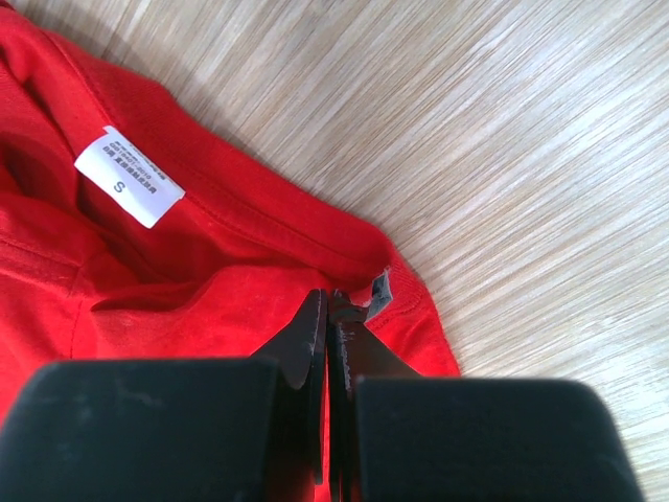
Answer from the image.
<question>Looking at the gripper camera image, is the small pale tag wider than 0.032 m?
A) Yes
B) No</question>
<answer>B) No</answer>
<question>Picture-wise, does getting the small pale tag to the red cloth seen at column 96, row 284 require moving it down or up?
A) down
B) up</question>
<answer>A) down</answer>
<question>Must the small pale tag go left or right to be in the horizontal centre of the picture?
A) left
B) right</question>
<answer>B) right</answer>
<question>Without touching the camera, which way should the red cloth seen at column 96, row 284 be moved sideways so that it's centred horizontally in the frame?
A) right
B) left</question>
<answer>A) right</answer>
